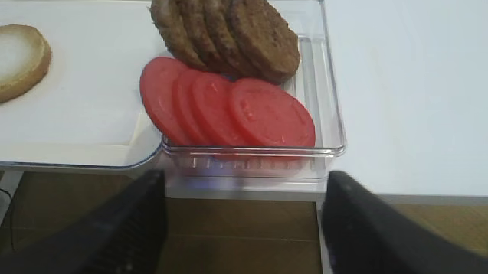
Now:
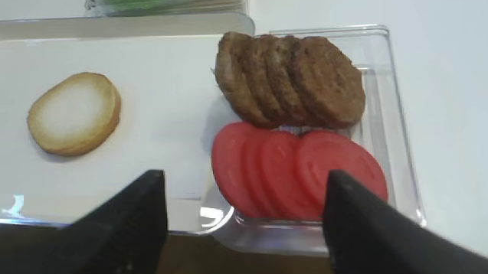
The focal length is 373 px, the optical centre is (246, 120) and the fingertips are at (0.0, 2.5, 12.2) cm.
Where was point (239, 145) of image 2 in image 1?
[170, 77]
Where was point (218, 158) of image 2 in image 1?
[147, 85]
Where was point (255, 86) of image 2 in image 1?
[191, 27]
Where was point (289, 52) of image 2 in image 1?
[228, 1]
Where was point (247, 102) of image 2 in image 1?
[182, 41]
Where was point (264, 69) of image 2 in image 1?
[202, 13]
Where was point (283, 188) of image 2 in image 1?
[213, 118]
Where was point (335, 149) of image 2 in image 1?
[269, 96]
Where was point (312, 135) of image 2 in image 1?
[246, 81]
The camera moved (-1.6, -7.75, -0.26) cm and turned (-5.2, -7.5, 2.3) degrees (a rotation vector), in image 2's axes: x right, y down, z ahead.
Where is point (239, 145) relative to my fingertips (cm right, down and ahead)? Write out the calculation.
Match in image 1: (170, 77)
Lens distortion: small
Corrected for the turn = (170, 77) rotated by (5.2, 7.5, -2.3) degrees = (217, 45)
Parallax in y = 45 - 145 = -100 px
Pixels from centre = 45 - 120 = -75 px
Depth = (focal length · move down - pixels from centre · move ahead) / parallax = (373 · (-7.75) - (-75) · (-0.26)) / (-100) = (-2890.75 - 19.5) / (-100) = -2910.25 / (-100) = 29.1 cm
Right of the camera = (x - centre x) · depth / focal length = (239 - 246) · 29.1 / 373 = -0.5 cm
Down from the camera = (y - centre y) · depth / focal length = (145 - 120) · 29.1 / 373 = 2.0 cm
Offset = (right, down, depth) - fingertips = (-0.5, 2.0, 29.1) - (0.0, 2.5, 12.2) = (-0.5, -0.5, 16.9) cm
Between the fingers? no
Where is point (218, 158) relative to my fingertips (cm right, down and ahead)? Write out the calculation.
Match in image 1: (147, 85)
Lens distortion: small
Corrected for the turn = (147, 85) rotated by (5.2, 7.5, -2.3) degrees = (195, 55)
Parallax in y = 55 - 158 = -103 px
Pixels from centre = 55 - 120 = -65 px
Depth = (focal length · move down - pixels from centre · move ahead) / parallax = (373 · (-7.75) - (-65) · (-0.26)) / (-103) = (-2890.75 - 16.9) / (-103) = -2907.65 / (-103) = 28.2 cm
Right of the camera = (x - centre x) · depth / focal length = (218 - 246) · 28.2 / 373 = -2.1 cm
Down from the camera = (y - centre y) · depth / focal length = (158 - 120) · 28.2 / 373 = 2.9 cm
Offset = (right, down, depth) - fingertips = (-2.1, 2.9, 28.2) - (0.0, 2.5, 12.2) = (-2.1, 0.4, 16.0) cm
Between the fingers? no
